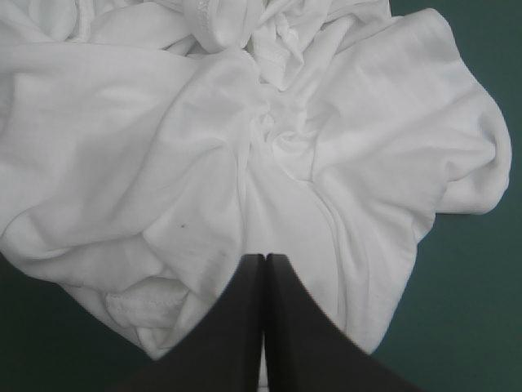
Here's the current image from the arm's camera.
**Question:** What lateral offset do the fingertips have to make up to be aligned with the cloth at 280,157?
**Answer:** 0.4in to the right.

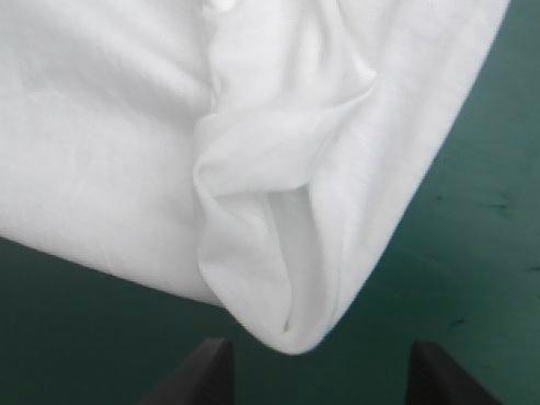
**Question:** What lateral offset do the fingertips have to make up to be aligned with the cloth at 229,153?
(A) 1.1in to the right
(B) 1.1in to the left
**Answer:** (B) 1.1in to the left

